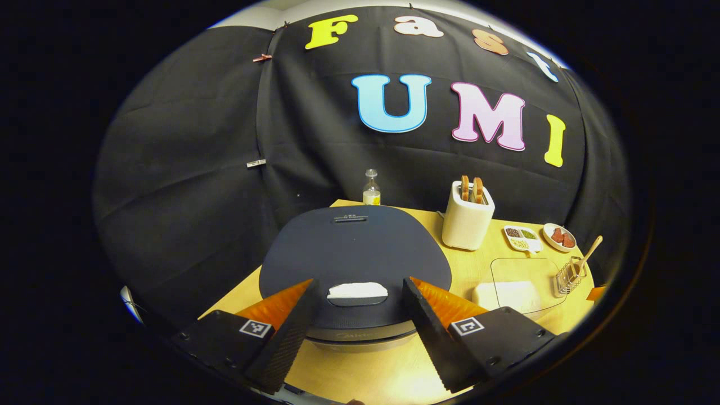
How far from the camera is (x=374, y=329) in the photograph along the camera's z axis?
0.114 metres

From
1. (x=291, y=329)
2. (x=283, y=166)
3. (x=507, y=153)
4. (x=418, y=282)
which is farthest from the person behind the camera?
(x=283, y=166)

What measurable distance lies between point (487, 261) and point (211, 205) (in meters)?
1.029

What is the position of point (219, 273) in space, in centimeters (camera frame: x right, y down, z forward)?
(-65.7, 35.8, 58.8)

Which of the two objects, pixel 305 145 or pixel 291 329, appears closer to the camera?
pixel 291 329

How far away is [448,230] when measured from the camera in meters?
0.480

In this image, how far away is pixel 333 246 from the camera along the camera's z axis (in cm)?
20.2

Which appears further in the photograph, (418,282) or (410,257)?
(410,257)

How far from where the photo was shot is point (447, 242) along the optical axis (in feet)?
1.586

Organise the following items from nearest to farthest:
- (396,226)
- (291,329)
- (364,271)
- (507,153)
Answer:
(291,329) < (364,271) < (396,226) < (507,153)

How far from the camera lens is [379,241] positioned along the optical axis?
0.685ft

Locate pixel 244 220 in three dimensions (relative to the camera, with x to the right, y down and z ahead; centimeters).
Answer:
(-56.9, 8.5, 74.7)

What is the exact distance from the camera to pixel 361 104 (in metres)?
0.646

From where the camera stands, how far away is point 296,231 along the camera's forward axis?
9.09 inches

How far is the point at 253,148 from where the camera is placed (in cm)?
74.1

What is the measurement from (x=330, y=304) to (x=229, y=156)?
82.3 centimetres

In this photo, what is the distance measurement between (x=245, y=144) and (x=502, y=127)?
115.0cm

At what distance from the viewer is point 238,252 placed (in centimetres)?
70.7

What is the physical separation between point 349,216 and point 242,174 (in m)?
0.731

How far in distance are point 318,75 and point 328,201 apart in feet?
2.370

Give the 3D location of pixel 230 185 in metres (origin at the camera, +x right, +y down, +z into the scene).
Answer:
(-0.588, -0.100, 0.654)

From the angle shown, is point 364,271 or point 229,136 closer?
point 364,271

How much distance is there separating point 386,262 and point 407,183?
23.68 inches
